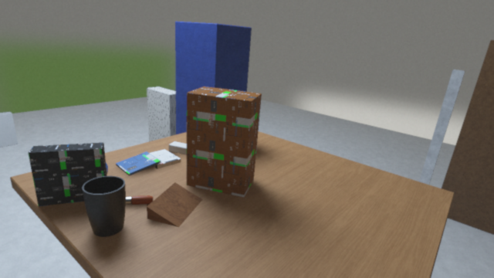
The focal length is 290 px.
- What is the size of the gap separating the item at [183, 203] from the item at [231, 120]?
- 41 mm.
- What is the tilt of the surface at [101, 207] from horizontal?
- 87 degrees.
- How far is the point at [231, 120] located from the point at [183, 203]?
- 200 mm.
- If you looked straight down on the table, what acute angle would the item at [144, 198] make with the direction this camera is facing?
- 77 degrees.
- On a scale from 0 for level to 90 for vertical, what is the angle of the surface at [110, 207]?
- 87 degrees.
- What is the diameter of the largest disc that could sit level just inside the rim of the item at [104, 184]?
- 62 mm.
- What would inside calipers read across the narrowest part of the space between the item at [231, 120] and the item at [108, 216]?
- 170 mm.
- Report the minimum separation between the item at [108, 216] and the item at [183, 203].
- 38 mm.
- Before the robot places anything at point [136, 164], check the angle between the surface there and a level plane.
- 8 degrees.
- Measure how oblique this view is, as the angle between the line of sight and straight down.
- 70 degrees.
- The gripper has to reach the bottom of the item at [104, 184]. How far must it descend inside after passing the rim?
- 85 mm.
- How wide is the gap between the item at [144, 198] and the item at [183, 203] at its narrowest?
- 18 mm.
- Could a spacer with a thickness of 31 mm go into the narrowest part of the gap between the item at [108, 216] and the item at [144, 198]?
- Yes.
